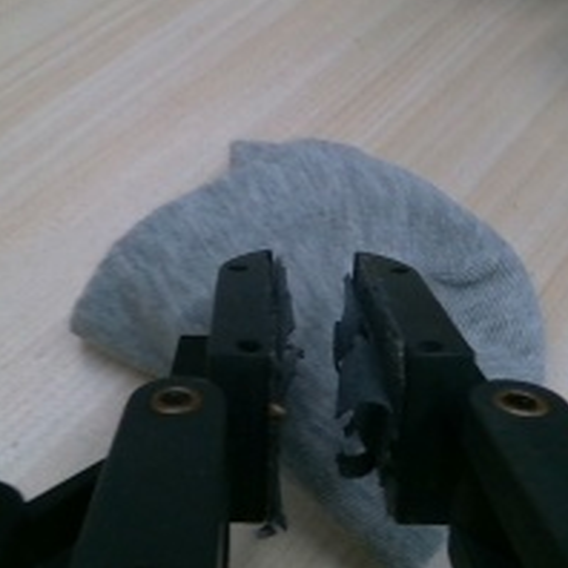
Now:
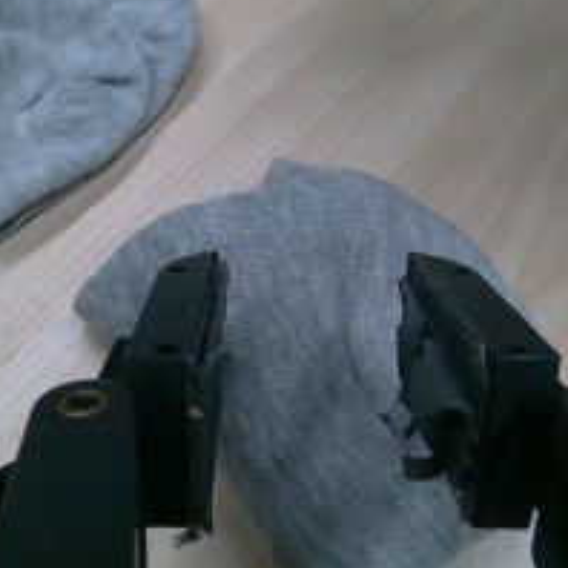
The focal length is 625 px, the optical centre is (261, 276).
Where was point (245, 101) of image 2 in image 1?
[399, 43]
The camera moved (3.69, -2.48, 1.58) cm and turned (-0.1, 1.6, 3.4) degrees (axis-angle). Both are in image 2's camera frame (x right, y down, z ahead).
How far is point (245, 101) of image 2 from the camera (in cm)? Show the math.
In image 1: (399, 43)
Lens distortion: small
Corrected for the turn = (399, 43) rotated by (0.1, -1.6, -3.4) degrees = (367, 36)
Parallax in x = 367 - 245 = 122 px
Pixels from centre = 367 - 261 = 106 px
Depth = (focal length · move right - pixels from centre · move ahead) / parallax = (625 · 3.69 - 106 · 1.58) / 122 = (2306.25 - 167.48) / 122 = 2138.77 / 122 = 17.5 cm
